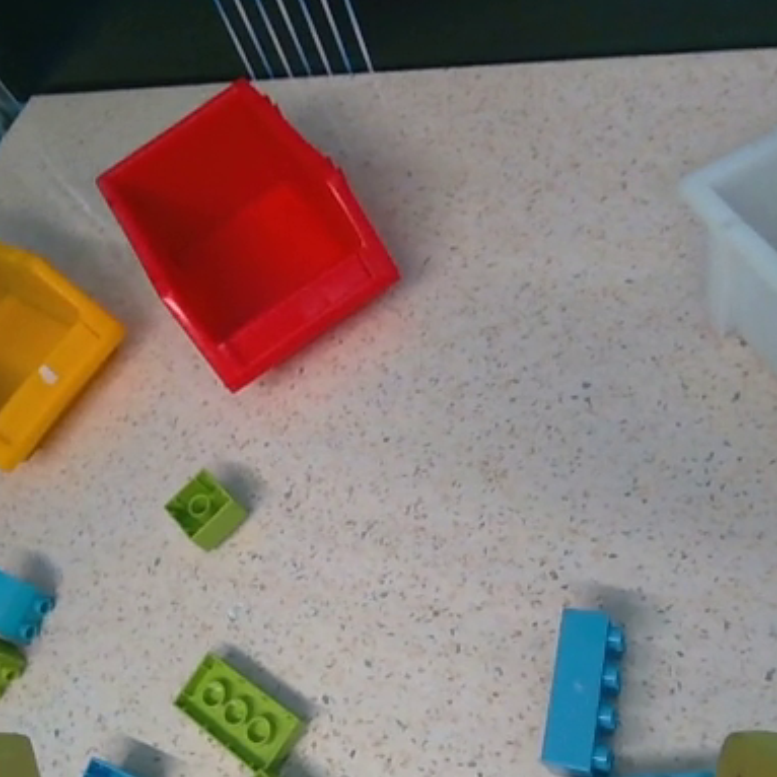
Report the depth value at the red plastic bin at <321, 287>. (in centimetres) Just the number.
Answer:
45.2
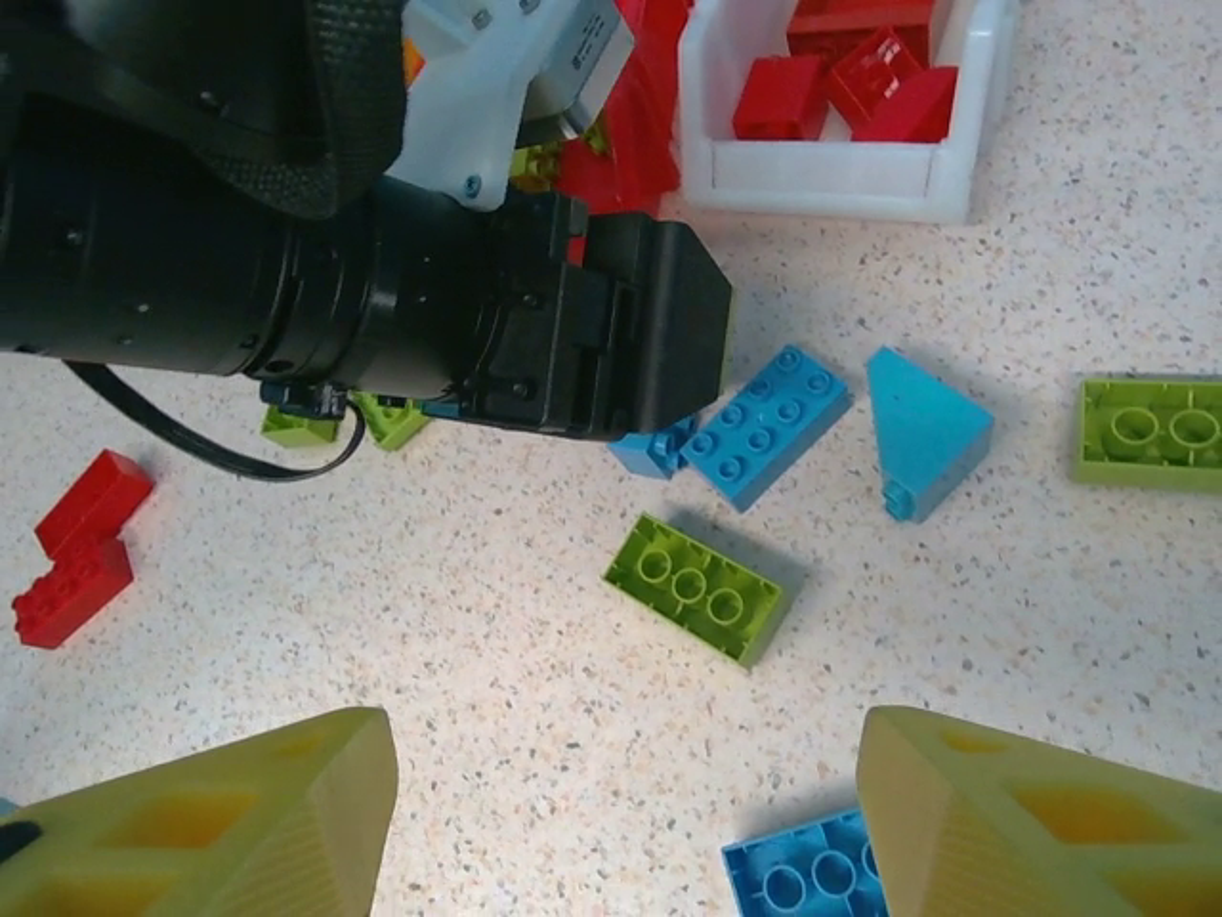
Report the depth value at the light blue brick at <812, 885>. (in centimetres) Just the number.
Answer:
23.0
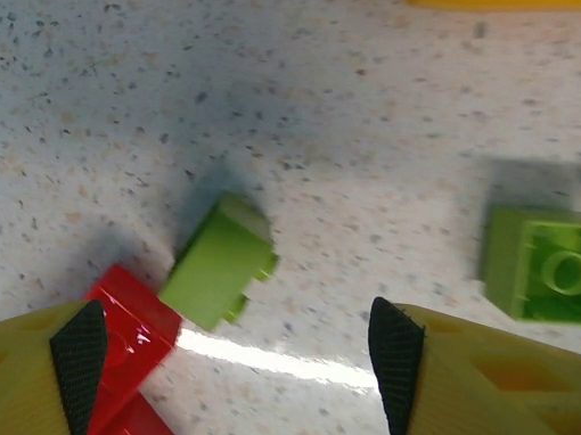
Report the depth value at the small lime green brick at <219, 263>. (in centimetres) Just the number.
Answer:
12.4
